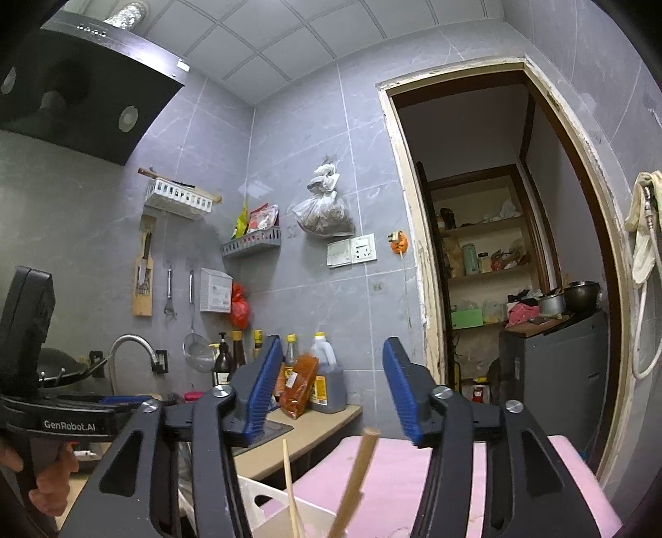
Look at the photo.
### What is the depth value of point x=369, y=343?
Approximately 29.9 inches

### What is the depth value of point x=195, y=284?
Approximately 34.5 inches

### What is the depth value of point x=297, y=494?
Approximately 11.3 inches

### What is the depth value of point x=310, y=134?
Approximately 39.6 inches

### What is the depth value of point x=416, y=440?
Approximately 2.9 inches

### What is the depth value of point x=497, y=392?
Approximately 47.4 inches

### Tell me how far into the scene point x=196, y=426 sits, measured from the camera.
Approximately 2.6 inches

